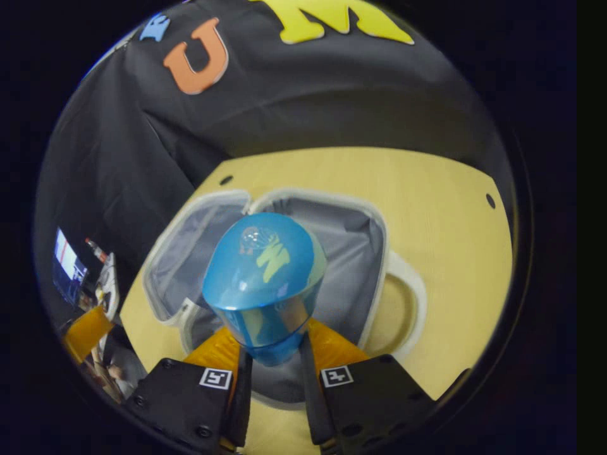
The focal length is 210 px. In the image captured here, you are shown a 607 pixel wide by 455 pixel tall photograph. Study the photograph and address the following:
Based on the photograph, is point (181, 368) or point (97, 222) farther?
point (97, 222)

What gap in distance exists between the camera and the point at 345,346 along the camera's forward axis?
0.295 feet

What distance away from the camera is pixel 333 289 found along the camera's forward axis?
0.287m

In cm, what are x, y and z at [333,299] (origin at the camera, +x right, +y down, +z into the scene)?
(4.6, 11.3, 27.8)

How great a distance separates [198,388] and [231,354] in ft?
0.109

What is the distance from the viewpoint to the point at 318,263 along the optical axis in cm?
7.3

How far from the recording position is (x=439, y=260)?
274 mm

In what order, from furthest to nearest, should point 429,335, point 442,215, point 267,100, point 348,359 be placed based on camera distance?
point 267,100, point 442,215, point 429,335, point 348,359

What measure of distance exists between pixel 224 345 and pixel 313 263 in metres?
0.070

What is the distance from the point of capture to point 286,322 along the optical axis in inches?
2.68

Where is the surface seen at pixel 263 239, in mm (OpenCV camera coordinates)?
(-13, 5, 69)

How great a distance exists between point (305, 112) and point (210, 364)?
633mm

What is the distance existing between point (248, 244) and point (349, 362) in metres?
0.077

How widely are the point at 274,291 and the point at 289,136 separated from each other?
0.620 m

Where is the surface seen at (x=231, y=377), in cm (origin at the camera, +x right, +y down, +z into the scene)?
(-2.5, 6.5, 5.6)

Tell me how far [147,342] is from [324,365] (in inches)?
17.70

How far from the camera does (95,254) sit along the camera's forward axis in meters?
0.652

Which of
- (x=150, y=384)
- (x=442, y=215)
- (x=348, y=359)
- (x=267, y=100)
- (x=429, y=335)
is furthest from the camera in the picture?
(x=267, y=100)

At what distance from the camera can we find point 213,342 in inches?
3.45

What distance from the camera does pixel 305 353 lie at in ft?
0.280

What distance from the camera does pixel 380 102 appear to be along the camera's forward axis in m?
0.443

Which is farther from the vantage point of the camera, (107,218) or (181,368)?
(107,218)
